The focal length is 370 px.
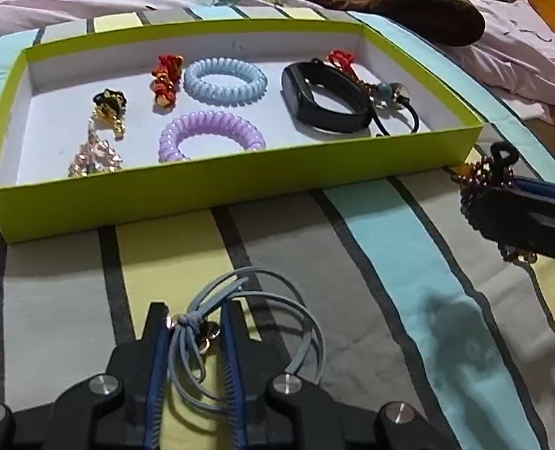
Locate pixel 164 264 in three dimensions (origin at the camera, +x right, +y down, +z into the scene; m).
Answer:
(-0.045, 0.016, 0.144)

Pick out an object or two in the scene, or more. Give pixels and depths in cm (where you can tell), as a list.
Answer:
- lime-green tray [198, 198]: 15.6 cm
- black wristband [325, 99]
- light blue cord necklace [258, 334]

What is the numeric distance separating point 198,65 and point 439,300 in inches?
8.18

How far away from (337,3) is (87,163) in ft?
1.75

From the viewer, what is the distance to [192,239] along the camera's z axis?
0.509 ft

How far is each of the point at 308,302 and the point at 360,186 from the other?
79 mm

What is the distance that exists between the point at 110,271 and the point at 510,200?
152 millimetres

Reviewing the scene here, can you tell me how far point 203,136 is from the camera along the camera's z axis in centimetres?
19.7

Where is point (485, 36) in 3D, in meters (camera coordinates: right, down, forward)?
(0.459, -0.375, 0.615)

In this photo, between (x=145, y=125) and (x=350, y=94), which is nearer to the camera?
(x=145, y=125)

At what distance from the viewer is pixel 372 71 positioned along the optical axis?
29.5 centimetres

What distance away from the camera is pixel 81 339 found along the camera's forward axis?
0.12m

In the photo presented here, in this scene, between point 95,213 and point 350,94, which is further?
point 350,94

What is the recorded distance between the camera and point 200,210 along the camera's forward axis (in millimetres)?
166

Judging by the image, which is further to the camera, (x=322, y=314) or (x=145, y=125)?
(x=145, y=125)

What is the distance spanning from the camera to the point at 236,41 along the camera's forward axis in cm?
25.8

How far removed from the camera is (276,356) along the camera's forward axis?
0.09 m

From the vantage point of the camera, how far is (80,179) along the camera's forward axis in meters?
0.12
